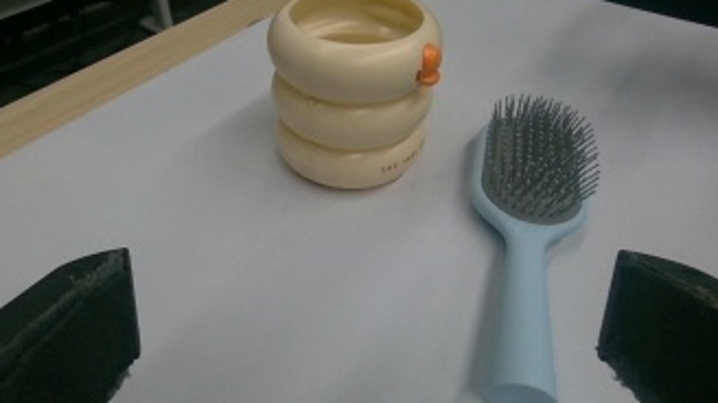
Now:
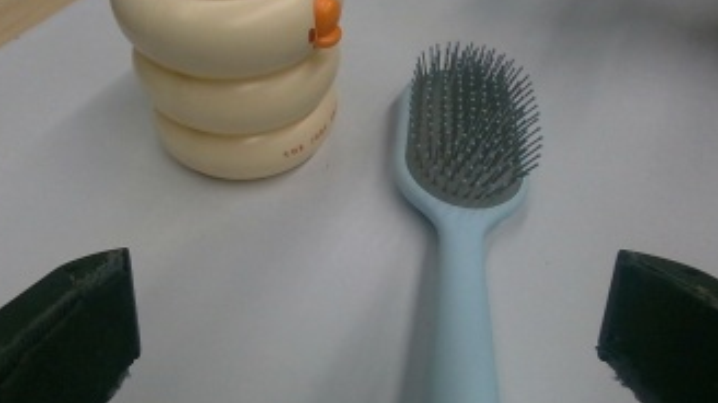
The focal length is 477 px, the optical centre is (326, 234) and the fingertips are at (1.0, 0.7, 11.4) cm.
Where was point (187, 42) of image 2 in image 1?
[322, 72]
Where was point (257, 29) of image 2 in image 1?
[376, 67]
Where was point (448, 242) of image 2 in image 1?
[514, 249]
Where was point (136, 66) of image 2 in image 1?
[274, 90]
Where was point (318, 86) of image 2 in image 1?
[415, 117]
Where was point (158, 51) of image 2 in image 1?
[297, 77]
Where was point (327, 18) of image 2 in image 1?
[431, 64]
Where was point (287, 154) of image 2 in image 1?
[384, 170]
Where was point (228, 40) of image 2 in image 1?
[353, 73]
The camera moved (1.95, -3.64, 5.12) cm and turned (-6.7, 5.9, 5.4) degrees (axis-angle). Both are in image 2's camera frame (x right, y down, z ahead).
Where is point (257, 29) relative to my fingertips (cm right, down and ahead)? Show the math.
In image 1: (376, 67)
Lens distortion: small
With the camera's turn undone = (376, 67) rotated by (6.7, -5.9, -5.4) degrees = (309, 0)
Disparity in x = 309 - 257 = 52 px
Pixels from centre = 309 - 326 = -17 px
Depth = (focal length · move right - pixels from centre · move ahead) / disparity = (477 · 1.95 - (-17) · 5.12) / 52 = (930.15 - (-87.04)) / 52 = 1017.19 / 52 = 19.6 cm
Right of the camera = (x - centre x) · depth / focal length = (257 - 326) · 19.6 / 477 = -2.8 cm
Down from the camera = (y - centre y) · depth / focal length = (29 - 234) · 19.6 / 477 = -8.4 cm
From the fingertips = (right, down, depth) - fingertips = (-2.8, -8.4, 19.6) - (1.0, 0.7, 11.4) = (-3.8, -9.1, 8.2) cm
Is that point where the fingertips would close? no
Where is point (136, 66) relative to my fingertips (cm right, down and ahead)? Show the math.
In image 1: (274, 90)
Lens distortion: small
With the camera's turn undone = (274, 90) rotated by (6.7, -5.9, -5.4) degrees = (203, 32)
Disparity in x = 203 - 136 = 67 px
Pixels from centre = 203 - 326 = -123 px
Depth = (focal length · move right - pixels from centre · move ahead) / disparity = (477 · 1.95 - (-123) · 5.12) / 67 = (930.15 - (-629.76)) / 67 = 1559.91 / 67 = 23.3 cm
Right of the camera = (x - centre x) · depth / focal length = (136 - 326) · 23.3 / 477 = -9.3 cm
Down from the camera = (y - centre y) · depth / focal length = (66 - 234) · 23.3 / 477 = -8.2 cm
From the fingertips = (right, down, depth) - fingertips = (-9.3, -8.2, 23.3) - (1.0, 0.7, 11.4) = (-10.3, -8.9, 11.9) cm
Is that point where the fingertips would close? no
